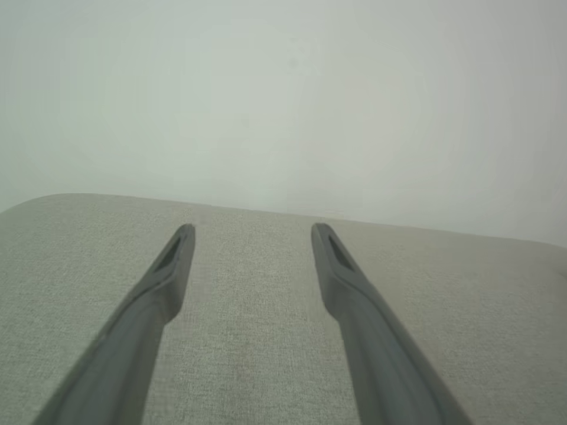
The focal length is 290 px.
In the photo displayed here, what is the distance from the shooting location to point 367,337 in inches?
2.72

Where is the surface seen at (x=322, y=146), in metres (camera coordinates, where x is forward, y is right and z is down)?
(0.631, 0.083, -0.142)

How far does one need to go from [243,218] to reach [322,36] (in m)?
0.374

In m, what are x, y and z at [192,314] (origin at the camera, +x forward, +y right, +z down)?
(0.251, -0.083, 0.094)

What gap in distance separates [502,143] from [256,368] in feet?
2.417

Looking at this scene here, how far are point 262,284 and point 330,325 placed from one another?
0.079 m

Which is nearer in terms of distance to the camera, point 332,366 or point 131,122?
point 332,366

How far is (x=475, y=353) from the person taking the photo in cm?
28.0

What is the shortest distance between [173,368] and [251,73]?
1.719 ft

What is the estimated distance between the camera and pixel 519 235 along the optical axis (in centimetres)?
78.7

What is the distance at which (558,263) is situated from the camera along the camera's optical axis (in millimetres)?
512

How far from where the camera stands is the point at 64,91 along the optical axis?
517 millimetres

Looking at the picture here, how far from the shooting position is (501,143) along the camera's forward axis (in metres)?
0.681

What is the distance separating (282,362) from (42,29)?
681 millimetres

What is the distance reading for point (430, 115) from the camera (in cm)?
63.5

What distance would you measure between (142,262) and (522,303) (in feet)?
1.506

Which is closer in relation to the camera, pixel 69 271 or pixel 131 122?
pixel 69 271

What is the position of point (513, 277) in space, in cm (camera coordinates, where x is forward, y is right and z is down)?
(42.5, 32.2, 9.2)

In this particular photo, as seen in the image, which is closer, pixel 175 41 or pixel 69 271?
pixel 69 271

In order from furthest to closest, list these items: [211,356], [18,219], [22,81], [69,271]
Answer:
[22,81], [18,219], [69,271], [211,356]

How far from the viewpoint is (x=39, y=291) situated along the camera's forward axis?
24.1cm

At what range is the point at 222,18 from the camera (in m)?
0.515

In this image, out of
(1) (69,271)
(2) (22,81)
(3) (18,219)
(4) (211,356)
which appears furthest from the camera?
(2) (22,81)
